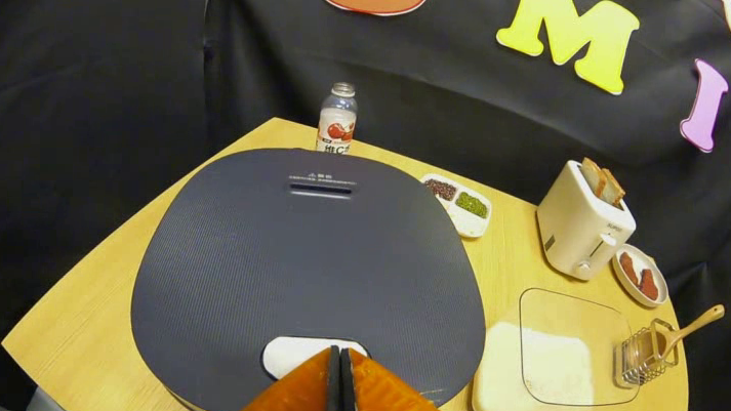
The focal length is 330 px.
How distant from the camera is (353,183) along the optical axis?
0.243 m

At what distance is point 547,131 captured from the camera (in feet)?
2.261

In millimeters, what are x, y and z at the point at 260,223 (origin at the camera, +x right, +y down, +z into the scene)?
(-65, 13, 195)

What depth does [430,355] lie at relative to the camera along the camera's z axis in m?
0.155

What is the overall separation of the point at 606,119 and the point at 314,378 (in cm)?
88.2

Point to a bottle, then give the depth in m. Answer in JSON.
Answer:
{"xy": [336, 120], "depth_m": 0.513}

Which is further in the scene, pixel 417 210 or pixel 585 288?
pixel 585 288

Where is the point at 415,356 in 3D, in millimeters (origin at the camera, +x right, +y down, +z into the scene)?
(27, 89, 153)

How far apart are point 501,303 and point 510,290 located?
3.7 cm

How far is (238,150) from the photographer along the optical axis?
1.931ft

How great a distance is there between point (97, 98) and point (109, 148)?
151 millimetres

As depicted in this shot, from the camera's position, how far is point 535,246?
55.3 cm

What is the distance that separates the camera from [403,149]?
799 mm

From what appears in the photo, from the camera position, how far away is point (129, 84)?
1.909 feet

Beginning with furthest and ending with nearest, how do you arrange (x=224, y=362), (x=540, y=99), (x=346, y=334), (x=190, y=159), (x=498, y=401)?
(x=190, y=159)
(x=540, y=99)
(x=498, y=401)
(x=346, y=334)
(x=224, y=362)

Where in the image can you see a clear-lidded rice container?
[546, 360]

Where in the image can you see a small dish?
(639, 275)

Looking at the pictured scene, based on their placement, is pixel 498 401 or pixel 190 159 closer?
pixel 498 401

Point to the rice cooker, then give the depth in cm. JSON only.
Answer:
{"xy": [309, 273], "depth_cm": 17.8}

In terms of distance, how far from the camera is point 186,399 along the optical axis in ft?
0.349

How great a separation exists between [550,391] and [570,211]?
329 millimetres

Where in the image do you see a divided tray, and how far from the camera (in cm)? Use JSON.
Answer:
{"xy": [459, 203], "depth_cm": 58.9}

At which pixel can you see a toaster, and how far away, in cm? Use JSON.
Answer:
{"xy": [582, 221], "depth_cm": 44.2}
